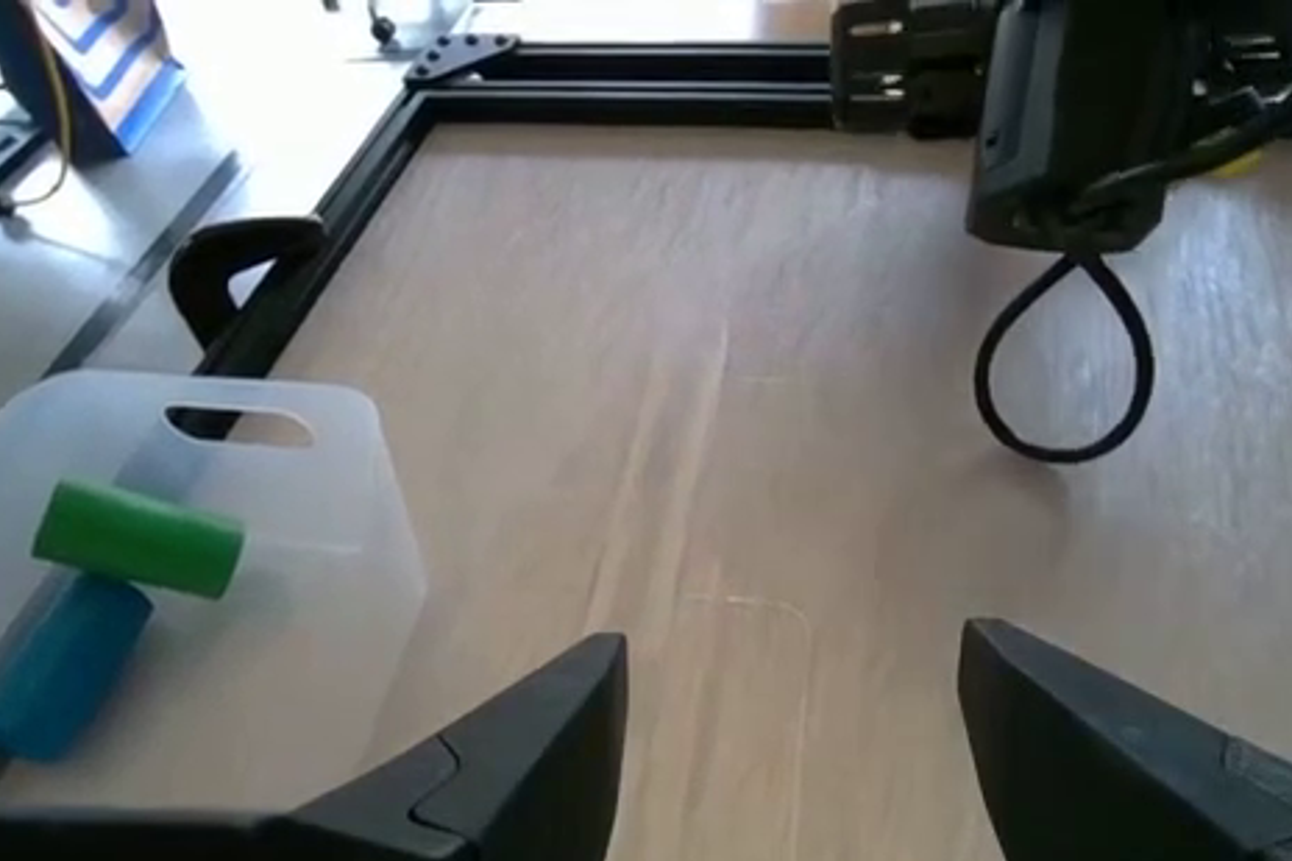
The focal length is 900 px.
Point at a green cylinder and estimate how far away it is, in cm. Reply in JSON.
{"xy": [121, 533], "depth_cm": 31.0}
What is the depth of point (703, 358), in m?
0.41
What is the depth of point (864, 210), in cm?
46.6
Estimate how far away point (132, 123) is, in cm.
238.1
